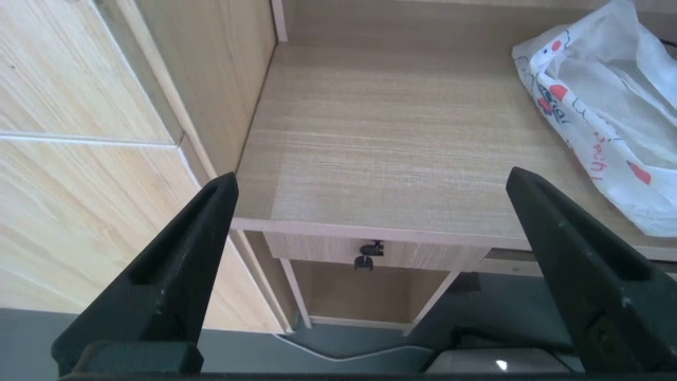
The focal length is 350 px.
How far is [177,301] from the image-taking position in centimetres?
8.5

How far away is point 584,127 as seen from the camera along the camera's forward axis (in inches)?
15.43

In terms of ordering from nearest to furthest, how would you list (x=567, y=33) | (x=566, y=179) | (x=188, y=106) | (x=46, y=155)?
(x=188, y=106)
(x=46, y=155)
(x=566, y=179)
(x=567, y=33)

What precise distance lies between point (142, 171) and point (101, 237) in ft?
0.648

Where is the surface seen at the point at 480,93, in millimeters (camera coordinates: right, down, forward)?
(204, -147, 498)

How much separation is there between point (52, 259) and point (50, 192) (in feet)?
0.799

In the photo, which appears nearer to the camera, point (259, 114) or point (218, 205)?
point (218, 205)

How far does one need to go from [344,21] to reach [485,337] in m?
0.887

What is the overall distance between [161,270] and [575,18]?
0.779 m

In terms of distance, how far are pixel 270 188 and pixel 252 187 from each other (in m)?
0.021

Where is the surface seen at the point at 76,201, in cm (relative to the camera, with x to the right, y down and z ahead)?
(-28.1, 0.3, 38.3)

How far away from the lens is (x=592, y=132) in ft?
1.246

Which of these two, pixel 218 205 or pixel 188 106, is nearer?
pixel 218 205

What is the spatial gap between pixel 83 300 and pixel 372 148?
0.710 meters

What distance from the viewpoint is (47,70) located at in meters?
0.236

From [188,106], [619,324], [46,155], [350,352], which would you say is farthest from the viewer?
[350,352]

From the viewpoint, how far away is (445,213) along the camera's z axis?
0.388 m

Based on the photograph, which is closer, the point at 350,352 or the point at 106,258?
the point at 106,258

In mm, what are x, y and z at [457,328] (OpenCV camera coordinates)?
(342, 368, 1000)

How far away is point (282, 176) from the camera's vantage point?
1.353 feet

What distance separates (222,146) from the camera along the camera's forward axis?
371 millimetres

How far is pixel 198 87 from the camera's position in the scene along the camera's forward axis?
0.305 m

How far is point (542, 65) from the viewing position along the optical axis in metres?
0.472
